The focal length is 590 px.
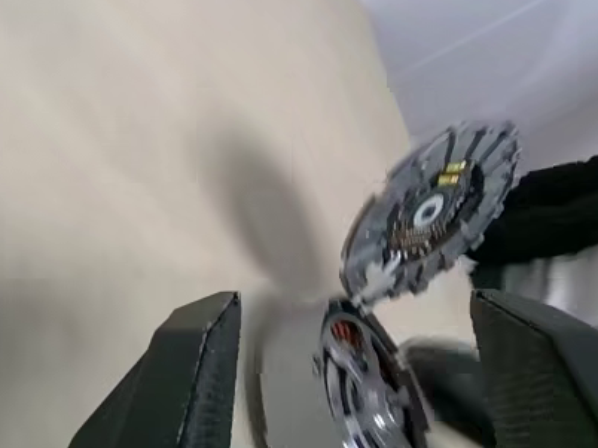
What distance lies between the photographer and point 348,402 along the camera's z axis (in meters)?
0.193

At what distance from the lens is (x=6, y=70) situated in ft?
0.534

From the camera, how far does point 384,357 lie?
23.8 centimetres

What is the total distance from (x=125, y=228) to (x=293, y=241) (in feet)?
0.384

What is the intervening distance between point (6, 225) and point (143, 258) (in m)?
0.047

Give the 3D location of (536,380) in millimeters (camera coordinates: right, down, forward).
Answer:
(32, 21, 79)

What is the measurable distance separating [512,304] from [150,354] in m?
0.056

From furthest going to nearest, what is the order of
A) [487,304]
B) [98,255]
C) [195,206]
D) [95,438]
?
[195,206] → [98,255] → [487,304] → [95,438]

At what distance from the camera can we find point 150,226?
7.34 inches

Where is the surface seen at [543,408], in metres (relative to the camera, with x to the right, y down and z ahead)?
(0.032, 0.024, 0.076)

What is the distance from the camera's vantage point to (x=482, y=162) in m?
0.229

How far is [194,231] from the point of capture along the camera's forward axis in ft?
0.684

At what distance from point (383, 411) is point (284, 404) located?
0.157 feet

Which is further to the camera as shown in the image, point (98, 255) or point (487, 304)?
point (98, 255)

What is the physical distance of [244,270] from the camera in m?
0.230

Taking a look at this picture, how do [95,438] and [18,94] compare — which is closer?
[95,438]

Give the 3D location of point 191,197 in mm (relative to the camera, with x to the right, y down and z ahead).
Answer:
(-40, -10, 218)

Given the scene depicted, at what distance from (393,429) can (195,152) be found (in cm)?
13.1

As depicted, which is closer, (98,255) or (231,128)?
(98,255)

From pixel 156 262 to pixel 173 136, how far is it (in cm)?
6.4

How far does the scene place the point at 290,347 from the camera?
0.654ft

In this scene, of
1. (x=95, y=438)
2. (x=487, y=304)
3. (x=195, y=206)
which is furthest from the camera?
(x=195, y=206)

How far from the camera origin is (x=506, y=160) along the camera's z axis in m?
0.237
